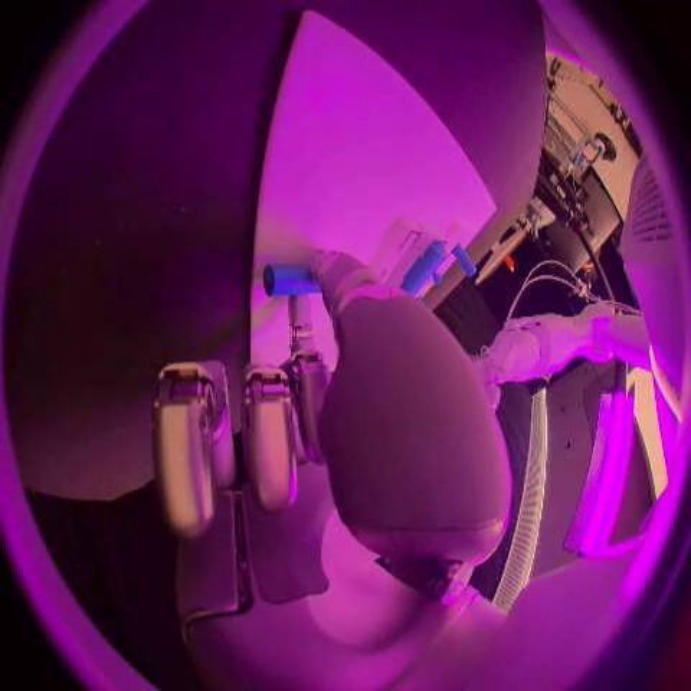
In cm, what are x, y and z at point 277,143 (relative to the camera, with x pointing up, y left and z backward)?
(6.1, 2.5, -5.7)

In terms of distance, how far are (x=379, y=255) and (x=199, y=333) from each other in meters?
0.151

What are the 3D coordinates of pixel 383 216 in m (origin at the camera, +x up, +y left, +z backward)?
(0.074, -0.031, -0.128)

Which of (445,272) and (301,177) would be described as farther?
(445,272)

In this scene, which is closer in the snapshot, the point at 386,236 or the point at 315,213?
the point at 315,213

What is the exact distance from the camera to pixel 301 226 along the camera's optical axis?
96 millimetres

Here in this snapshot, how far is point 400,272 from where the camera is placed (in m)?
0.186

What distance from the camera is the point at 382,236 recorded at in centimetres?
14.8

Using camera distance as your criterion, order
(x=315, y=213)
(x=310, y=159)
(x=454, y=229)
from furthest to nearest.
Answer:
(x=454, y=229)
(x=315, y=213)
(x=310, y=159)

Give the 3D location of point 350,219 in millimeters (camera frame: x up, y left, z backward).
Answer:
(63, -6, -114)

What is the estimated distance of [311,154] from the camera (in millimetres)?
68

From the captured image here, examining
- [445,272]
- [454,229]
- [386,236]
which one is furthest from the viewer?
[445,272]

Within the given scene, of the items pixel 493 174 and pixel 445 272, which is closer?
pixel 493 174

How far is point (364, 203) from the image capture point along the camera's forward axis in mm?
109

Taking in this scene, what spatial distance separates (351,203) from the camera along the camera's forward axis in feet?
0.341

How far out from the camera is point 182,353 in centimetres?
10.5

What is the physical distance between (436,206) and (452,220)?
63 millimetres

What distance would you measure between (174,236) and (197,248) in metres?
0.012

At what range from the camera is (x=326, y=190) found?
0.286ft

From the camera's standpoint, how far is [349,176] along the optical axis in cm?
8.7

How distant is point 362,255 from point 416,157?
74mm

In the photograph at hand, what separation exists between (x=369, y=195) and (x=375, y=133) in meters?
0.033

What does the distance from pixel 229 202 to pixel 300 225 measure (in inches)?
1.51
